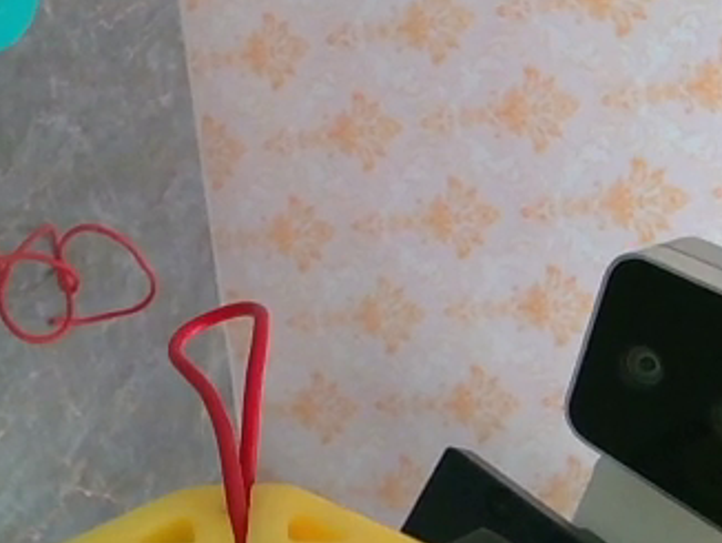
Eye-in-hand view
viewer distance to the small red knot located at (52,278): 0.409 m.
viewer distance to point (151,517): 0.083 m.
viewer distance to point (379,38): 0.641 m.
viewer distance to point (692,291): 0.163 m.
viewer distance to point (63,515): 0.406 m.
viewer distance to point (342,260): 0.680 m.
